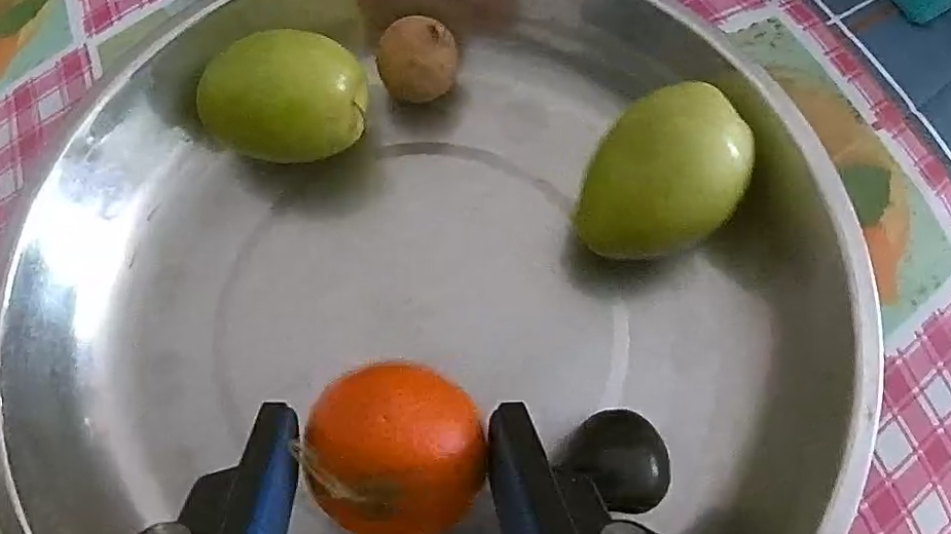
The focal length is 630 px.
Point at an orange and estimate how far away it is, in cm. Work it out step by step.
Location: (396, 462)
Edge pixels: (302, 453), (484, 453)
Size in the image = 484 − 302 = 182 px
Physical size ≈ 3.2 cm
Distance from the camera = focal length × physical size / size in the image = 630 × 3.2 / 182 = 11.1 cm
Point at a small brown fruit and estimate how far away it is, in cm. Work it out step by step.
Location: (415, 59)
Edge pixels: (374, 60), (461, 60)
Size in the image = 461 − 374 = 87 px
Physical size ≈ 2.5 cm
Distance from the camera = focal length × physical size / size in the image = 630 × 2.5 / 87 = 18.1 cm
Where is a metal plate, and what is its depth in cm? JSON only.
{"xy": [20, 273], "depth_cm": 15.6}
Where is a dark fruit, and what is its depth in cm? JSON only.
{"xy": [616, 462], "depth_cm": 12.7}
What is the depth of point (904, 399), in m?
0.134
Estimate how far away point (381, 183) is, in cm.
18.3
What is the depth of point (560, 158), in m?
0.176
